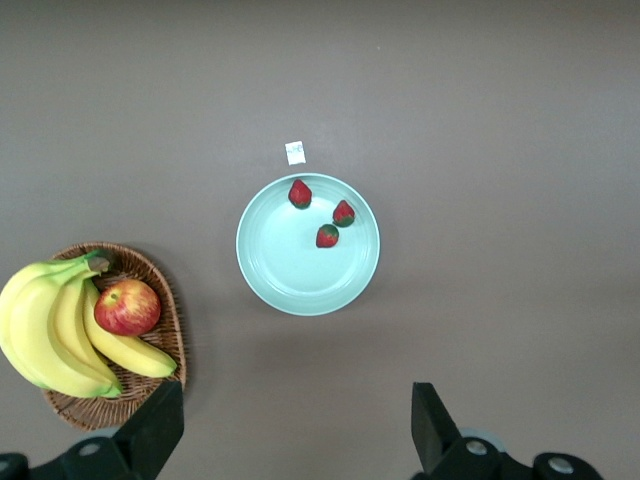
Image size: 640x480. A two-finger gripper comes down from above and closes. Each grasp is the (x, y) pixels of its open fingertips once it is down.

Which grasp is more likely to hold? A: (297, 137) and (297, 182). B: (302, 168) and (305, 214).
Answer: B

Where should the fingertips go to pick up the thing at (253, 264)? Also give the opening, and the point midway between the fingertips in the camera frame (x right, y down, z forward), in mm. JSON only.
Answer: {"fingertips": [[305, 166], [307, 216]], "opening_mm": 68, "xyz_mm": [-23, -74, 542]}

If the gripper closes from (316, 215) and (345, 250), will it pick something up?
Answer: Yes

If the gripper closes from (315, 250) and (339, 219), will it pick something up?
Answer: No

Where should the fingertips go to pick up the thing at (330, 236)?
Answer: [[307, 234], [346, 234]]

